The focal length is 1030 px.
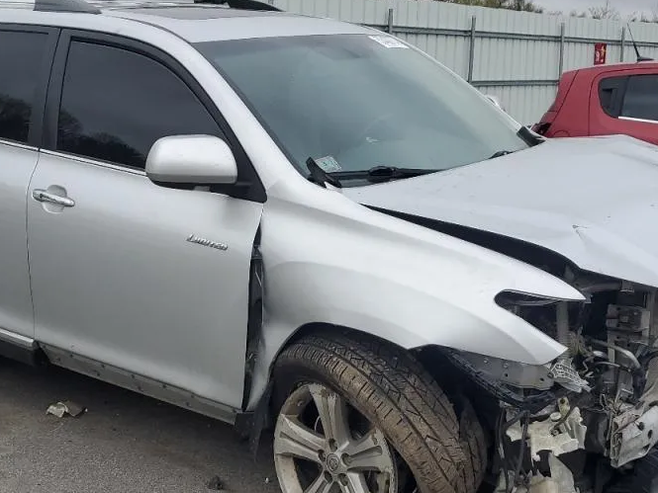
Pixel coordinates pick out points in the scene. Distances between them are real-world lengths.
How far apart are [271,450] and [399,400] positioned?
1.29 m

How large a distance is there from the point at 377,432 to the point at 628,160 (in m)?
1.72

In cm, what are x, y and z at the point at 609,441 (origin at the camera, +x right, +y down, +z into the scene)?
(92, 64, 334)

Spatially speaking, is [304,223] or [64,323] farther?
[64,323]

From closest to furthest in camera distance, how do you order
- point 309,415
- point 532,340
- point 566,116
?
point 532,340, point 309,415, point 566,116

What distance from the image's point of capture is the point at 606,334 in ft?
11.9

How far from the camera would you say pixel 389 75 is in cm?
461

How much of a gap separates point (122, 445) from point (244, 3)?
7.34 ft

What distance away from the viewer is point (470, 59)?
56.0 ft

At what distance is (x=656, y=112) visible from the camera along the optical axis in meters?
7.99

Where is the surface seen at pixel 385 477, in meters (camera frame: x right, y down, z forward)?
(0.20, 0.80, 3.52)

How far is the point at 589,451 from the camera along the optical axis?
3.43m

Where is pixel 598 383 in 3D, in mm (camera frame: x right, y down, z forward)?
(906, 463, 3435)

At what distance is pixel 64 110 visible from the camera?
446cm

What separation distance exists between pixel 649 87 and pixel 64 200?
5324mm

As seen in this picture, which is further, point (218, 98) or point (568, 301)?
point (218, 98)

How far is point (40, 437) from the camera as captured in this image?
4.79 meters

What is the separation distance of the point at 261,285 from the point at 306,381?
389 mm

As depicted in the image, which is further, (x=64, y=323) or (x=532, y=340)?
(x=64, y=323)

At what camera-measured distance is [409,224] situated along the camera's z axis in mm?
3458

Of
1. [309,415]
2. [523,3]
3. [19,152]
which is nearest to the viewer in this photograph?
[309,415]

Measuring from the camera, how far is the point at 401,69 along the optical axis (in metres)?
4.73

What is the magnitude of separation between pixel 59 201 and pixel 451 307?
6.25ft
